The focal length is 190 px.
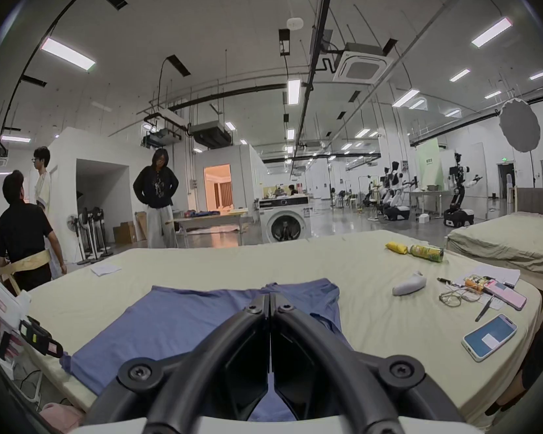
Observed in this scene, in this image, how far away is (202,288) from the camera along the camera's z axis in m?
0.611

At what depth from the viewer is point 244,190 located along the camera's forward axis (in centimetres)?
704.5

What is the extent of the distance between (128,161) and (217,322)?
20.099 feet

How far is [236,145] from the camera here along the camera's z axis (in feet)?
22.626

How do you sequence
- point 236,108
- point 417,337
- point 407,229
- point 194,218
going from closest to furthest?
1. point 417,337
2. point 194,218
3. point 407,229
4. point 236,108

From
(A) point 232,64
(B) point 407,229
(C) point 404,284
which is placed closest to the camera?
(C) point 404,284

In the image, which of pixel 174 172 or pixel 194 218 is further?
pixel 174 172

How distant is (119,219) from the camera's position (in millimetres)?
4570

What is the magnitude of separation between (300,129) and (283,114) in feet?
6.086

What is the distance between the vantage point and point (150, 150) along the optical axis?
17.669 feet

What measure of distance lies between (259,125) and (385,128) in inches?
229.79

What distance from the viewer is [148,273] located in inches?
29.46

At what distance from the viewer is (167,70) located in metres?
4.042

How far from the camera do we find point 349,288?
0.515m

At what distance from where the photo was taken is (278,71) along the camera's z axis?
5.116 m

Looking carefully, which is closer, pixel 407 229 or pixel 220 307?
pixel 220 307

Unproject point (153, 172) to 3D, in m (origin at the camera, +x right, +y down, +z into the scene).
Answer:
(-1.586, -0.594, 2.138)

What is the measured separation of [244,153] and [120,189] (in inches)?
183.71

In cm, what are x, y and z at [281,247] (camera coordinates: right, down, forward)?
(5.7, 17.9, 107.1)

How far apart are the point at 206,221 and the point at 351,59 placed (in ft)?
12.093

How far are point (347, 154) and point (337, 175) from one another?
1.036 metres

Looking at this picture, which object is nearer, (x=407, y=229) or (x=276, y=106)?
(x=407, y=229)

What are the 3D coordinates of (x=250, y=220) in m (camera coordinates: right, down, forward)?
(-0.795, 0.137, 7.020)
